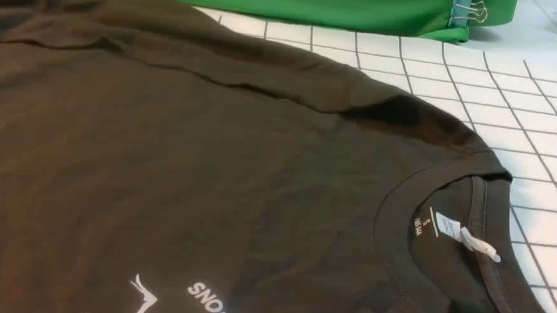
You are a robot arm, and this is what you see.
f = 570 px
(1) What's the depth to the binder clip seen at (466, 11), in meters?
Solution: 0.649 meters
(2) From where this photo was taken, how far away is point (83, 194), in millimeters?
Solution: 353 millimeters
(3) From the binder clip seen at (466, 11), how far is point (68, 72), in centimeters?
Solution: 43.0 centimeters
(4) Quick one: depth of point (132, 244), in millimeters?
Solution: 322 millimeters
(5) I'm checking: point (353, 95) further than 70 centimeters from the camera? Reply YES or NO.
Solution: NO
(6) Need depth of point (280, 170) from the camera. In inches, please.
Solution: 15.5 inches
